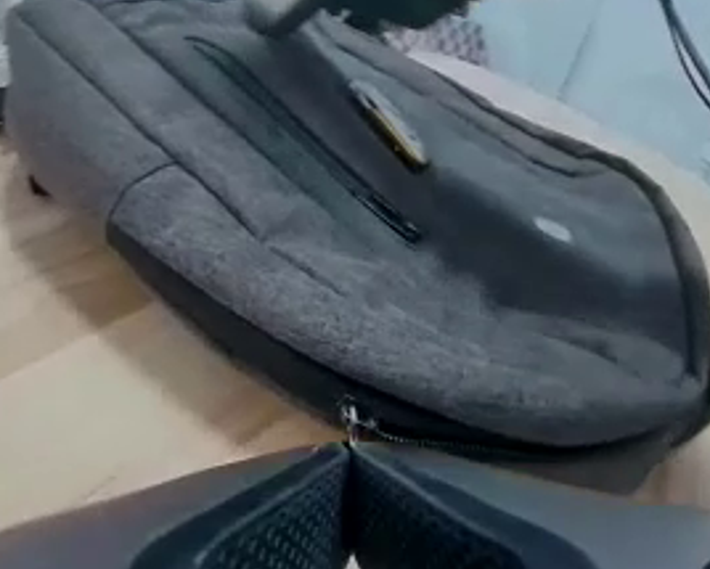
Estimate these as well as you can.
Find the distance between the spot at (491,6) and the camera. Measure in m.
1.96 metres.
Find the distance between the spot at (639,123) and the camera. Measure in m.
1.78 metres.
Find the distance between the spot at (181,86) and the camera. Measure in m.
0.18 metres.
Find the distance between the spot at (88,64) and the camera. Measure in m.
0.16 metres.
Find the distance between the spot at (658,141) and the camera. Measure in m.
1.76 metres.
